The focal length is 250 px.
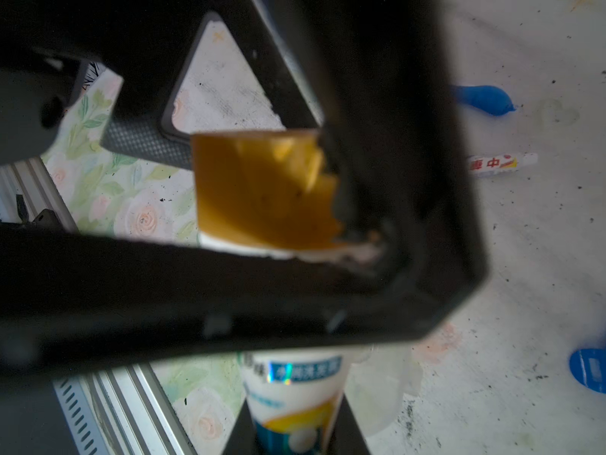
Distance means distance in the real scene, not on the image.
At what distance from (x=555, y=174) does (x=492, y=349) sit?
176 mm

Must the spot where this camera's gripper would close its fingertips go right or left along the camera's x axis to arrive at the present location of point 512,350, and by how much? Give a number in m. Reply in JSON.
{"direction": "right", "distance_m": 0.201}

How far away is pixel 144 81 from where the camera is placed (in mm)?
84

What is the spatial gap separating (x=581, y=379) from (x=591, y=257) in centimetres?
10.3

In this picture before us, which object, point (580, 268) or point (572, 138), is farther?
point (572, 138)

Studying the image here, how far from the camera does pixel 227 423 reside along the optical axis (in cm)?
28.2

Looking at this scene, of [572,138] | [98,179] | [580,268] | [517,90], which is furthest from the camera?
[98,179]

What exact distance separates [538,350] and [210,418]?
0.346m

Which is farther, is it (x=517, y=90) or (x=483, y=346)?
(x=517, y=90)

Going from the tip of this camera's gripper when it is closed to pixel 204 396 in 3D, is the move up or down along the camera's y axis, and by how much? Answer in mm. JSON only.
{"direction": "down", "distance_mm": 135}

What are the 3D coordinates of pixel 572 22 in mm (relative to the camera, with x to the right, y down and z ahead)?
(295, -210, 303)

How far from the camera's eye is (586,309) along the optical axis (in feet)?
0.794

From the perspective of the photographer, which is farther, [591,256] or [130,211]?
[130,211]

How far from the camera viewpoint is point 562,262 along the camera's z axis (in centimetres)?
25.4

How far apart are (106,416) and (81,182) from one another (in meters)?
0.336

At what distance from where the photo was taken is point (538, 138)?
0.930 ft

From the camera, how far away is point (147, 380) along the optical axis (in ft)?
1.020

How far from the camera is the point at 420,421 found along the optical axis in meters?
0.247

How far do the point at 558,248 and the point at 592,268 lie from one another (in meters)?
0.029

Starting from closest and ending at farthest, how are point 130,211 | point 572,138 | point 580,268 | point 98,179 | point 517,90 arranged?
point 580,268, point 572,138, point 517,90, point 130,211, point 98,179

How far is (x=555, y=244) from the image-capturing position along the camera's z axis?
0.848 feet

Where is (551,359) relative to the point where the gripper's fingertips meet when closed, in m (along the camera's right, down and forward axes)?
(0.230, 0.058, 0.145)

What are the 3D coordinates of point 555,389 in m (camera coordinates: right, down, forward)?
(0.226, 0.135, 0.233)

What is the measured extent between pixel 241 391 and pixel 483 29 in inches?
19.33

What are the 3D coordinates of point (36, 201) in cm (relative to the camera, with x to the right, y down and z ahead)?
(-45.5, -4.2, 41.5)

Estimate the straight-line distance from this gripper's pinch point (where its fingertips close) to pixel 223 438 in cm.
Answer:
26.8

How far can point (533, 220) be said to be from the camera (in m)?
0.267
